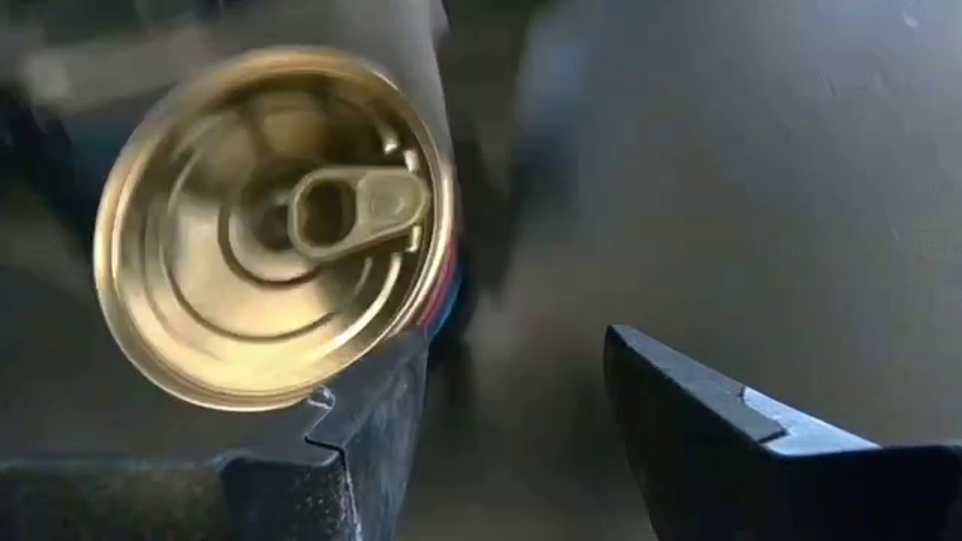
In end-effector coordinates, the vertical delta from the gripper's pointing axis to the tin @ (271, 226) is 2.0 centimetres up.
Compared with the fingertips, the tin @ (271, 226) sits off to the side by 6.6 centimetres to the left.
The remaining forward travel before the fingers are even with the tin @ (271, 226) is 3.1 centimetres.
